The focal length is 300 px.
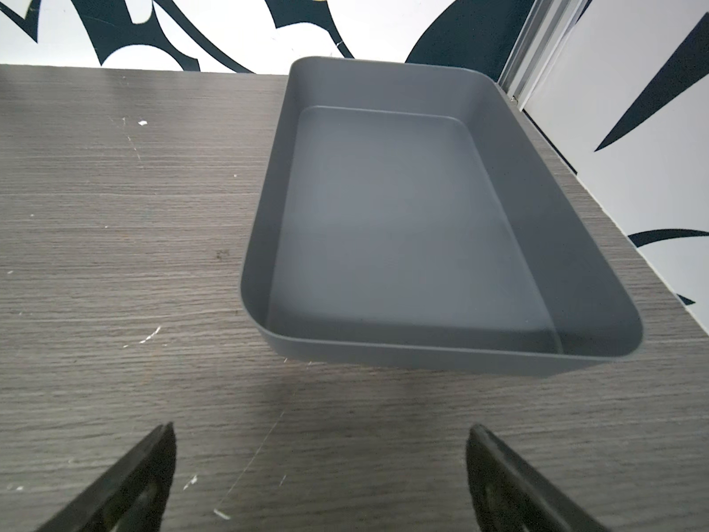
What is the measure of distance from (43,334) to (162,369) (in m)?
0.07

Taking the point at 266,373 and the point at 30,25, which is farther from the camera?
the point at 30,25

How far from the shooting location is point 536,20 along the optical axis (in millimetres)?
384

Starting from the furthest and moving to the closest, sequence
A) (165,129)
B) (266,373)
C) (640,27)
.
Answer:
(640,27) > (165,129) > (266,373)

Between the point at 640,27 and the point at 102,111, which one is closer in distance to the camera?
the point at 102,111

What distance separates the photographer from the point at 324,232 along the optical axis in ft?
0.69

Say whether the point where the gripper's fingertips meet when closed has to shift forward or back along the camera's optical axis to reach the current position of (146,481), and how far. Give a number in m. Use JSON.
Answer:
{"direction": "back", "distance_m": 0.019}

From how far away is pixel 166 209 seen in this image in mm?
204

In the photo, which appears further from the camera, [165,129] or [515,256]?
[165,129]

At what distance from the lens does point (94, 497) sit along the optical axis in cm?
6.2

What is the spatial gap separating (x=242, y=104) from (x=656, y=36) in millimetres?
396

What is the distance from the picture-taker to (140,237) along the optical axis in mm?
186

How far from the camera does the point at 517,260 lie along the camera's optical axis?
0.720 ft

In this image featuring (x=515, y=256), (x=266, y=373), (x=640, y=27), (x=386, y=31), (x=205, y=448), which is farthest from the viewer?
(x=386, y=31)

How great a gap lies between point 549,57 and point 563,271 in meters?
0.33

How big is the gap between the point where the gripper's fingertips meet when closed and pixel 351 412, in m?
0.05

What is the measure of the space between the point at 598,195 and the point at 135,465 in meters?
0.43

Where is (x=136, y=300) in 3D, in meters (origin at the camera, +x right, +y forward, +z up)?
(-0.126, 0.160, -0.019)

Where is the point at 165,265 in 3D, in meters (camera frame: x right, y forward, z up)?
(-0.118, 0.176, 0.000)

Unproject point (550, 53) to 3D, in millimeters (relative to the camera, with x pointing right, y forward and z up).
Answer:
(236, 389, 241)

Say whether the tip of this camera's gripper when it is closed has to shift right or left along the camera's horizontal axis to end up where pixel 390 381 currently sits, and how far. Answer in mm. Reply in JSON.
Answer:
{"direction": "right", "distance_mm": 26}

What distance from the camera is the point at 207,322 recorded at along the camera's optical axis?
0.523ft

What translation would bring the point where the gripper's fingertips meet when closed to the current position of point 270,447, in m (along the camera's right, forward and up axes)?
(-0.030, 0.038, -0.026)

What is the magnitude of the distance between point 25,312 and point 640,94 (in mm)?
514

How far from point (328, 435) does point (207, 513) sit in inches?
2.22

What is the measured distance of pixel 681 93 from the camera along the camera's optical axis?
287 mm

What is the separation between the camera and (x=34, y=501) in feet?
0.35
